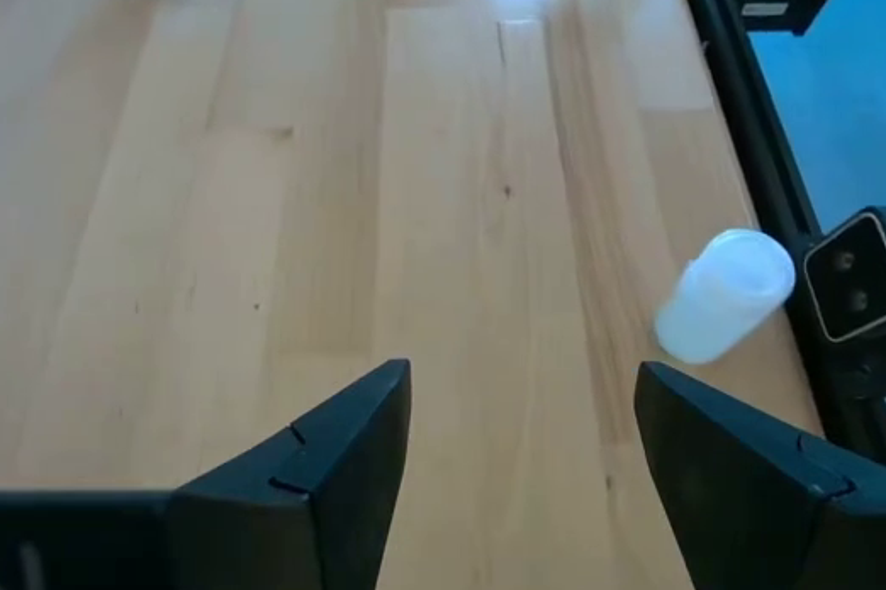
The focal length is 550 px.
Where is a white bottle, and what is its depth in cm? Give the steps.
Position in the image: (734, 285)
Edge pixels: (689, 264), (753, 327)
Size in pixels = √((753 - 689)² + (327 - 264)²) = 90 px
Real size ≈ 3.2 cm
Depth = focal length · real size / size in pixels = 550 · 3.2 / 90 = 19.6 cm
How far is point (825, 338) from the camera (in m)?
0.237
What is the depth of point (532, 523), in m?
0.210
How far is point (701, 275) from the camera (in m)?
0.202
